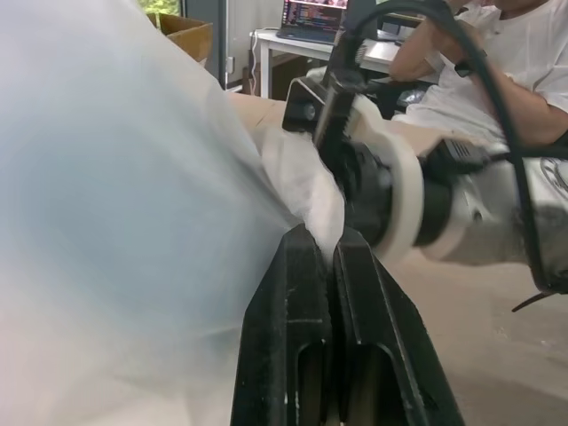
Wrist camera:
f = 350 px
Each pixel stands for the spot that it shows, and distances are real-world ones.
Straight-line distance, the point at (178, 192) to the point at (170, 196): 2 mm.
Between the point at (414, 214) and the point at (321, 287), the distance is 101 mm.
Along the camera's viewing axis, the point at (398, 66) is 968 mm out.
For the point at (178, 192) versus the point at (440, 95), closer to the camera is the point at (178, 192).
